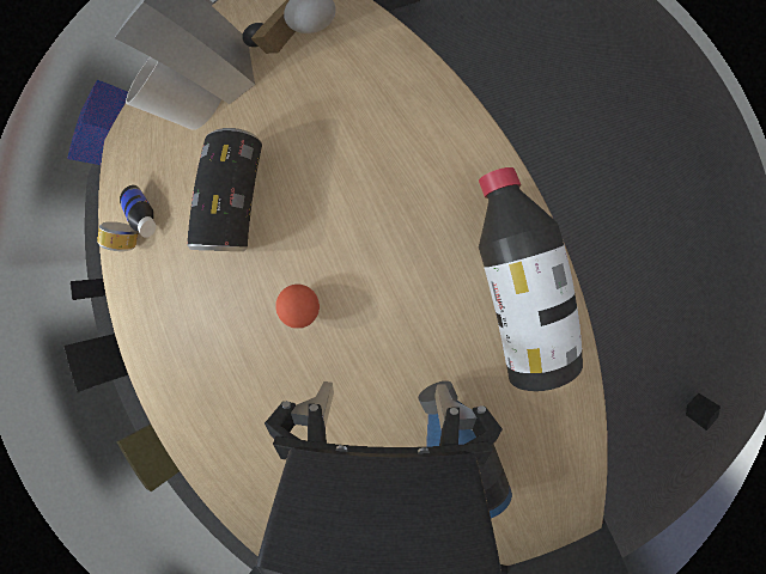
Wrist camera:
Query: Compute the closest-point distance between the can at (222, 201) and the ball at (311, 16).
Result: Around 167 millimeters.
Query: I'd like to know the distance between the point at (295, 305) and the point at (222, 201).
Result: Around 119 millimeters.
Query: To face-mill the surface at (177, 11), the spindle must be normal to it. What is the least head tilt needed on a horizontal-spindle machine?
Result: Around 0 deg.
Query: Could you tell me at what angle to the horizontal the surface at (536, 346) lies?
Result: Around 27 deg.
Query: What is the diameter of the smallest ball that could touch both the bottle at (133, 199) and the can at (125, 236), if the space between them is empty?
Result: Around 14 millimeters.
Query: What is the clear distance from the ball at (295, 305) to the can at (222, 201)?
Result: Around 62 millimeters.
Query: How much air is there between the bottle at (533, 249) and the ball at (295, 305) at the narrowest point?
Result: Around 139 millimeters.
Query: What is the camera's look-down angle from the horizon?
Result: Around 77 deg.
